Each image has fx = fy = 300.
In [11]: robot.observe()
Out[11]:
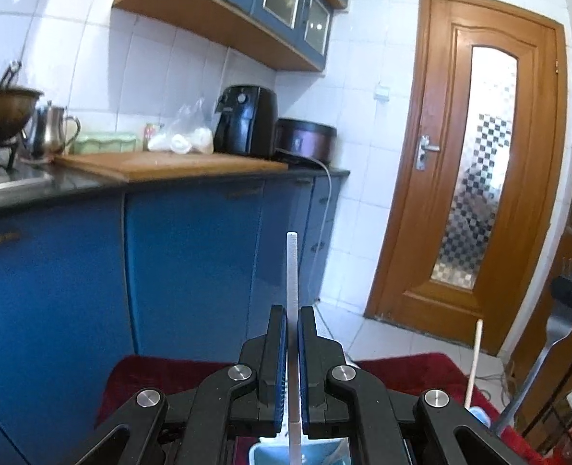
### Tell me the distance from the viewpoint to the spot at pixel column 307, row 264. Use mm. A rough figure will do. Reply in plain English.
It's 1399 millimeters away.

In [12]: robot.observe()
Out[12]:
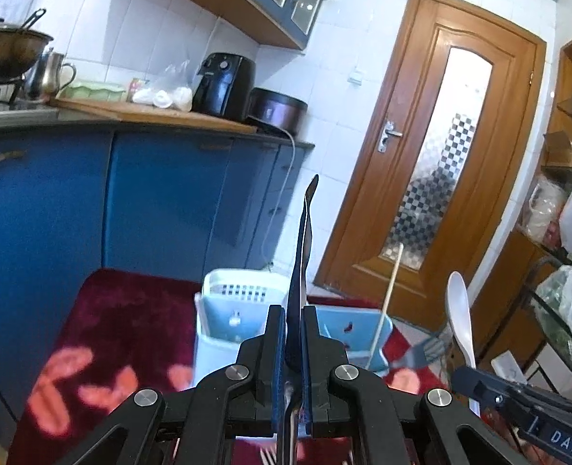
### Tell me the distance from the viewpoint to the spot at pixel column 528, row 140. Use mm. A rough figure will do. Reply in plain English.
The spot at pixel column 528, row 140 sits about 1142 millimeters away.

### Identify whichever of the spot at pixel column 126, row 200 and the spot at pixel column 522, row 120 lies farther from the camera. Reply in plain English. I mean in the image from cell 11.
The spot at pixel column 522, row 120, by depth.

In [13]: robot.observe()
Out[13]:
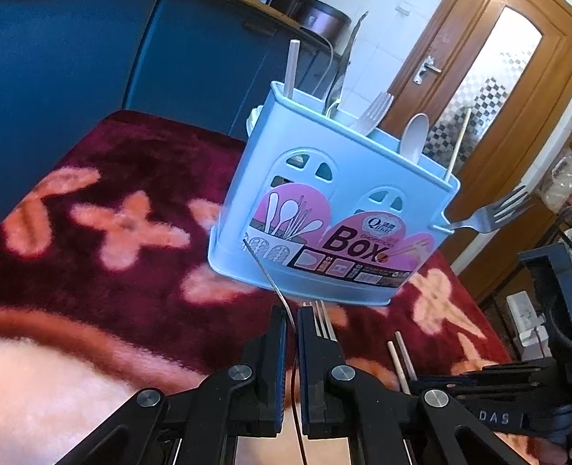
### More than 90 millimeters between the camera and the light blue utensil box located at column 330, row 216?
Yes.

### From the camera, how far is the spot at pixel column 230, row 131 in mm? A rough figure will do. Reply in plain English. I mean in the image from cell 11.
It's about 1028 millimeters away.

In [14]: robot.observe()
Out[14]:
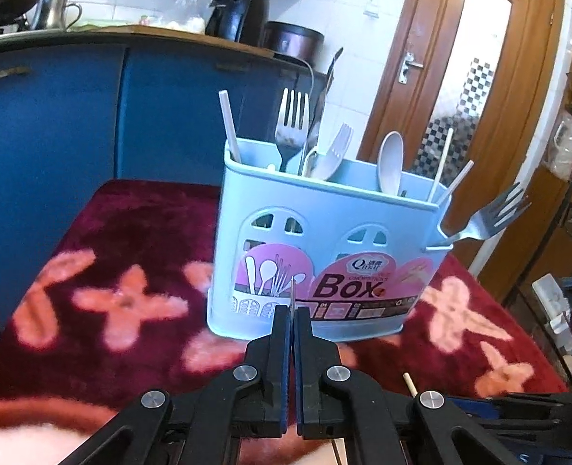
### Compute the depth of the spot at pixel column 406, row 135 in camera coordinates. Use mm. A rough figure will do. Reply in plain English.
It's about 1403 millimeters away.

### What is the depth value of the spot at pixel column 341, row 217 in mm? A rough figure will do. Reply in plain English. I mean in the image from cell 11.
That's 1591 millimeters.

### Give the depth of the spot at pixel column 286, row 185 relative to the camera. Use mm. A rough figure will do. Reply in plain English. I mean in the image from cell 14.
It's about 161 millimeters away.

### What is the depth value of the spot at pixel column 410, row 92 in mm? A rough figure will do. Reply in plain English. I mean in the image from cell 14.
Roughly 1301 millimeters from the viewpoint.

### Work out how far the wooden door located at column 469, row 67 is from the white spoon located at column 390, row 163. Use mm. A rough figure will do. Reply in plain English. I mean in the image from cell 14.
Roughly 1454 millimeters in a straight line.

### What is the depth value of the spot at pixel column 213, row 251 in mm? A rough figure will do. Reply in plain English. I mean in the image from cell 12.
The depth is 1106 millimeters.

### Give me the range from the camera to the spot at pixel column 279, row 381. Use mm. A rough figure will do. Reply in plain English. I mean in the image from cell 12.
80 millimeters or so.

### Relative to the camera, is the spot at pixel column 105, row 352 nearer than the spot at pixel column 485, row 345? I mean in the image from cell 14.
Yes.

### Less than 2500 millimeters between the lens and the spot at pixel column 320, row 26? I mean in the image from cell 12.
Yes.

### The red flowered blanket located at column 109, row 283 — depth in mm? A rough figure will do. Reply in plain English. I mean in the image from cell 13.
Around 164 millimeters.

